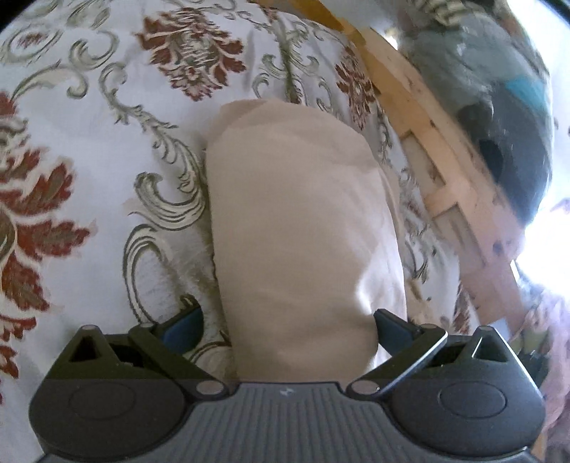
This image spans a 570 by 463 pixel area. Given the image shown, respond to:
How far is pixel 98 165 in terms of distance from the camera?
0.14m

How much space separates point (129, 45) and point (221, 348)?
297mm

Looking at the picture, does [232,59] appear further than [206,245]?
Yes

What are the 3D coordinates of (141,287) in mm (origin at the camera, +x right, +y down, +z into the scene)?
(-80, 22, 130)

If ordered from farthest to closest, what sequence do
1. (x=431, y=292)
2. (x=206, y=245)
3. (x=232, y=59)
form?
1. (x=431, y=292)
2. (x=232, y=59)
3. (x=206, y=245)

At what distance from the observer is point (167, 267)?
148 mm

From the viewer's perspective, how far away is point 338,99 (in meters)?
0.42

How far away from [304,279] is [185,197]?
10.8 cm

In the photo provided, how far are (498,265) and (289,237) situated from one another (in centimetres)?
51.9

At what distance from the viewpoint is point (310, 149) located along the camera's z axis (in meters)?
0.20

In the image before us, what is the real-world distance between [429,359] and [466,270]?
0.54m

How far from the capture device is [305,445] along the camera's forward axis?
4.1cm

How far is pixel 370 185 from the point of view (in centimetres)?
22.0

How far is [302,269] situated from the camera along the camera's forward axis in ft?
0.47

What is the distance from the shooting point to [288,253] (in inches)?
5.81

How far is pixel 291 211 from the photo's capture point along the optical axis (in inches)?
6.32

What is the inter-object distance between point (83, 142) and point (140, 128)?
0.05 m

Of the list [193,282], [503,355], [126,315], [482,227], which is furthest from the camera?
[482,227]

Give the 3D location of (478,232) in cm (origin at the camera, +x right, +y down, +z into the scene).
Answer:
(39.6, -3.0, 44.5)

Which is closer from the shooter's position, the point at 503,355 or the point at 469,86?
the point at 503,355

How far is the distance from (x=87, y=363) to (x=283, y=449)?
62mm

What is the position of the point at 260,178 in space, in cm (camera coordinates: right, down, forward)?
(-1.7, -4.5, 17.1)

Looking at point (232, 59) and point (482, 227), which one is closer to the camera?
point (232, 59)
